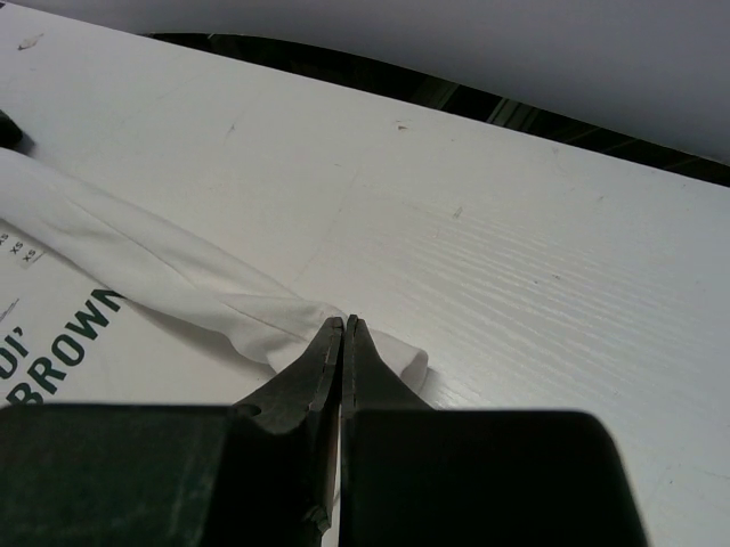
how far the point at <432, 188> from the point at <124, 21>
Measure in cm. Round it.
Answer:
47 centimeters.
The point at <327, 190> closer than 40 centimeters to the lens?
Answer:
Yes.
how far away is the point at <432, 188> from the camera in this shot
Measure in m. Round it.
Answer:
0.26 meters.
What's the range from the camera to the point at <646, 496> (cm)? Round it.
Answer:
17 centimeters.
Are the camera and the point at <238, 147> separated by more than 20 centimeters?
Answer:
Yes.
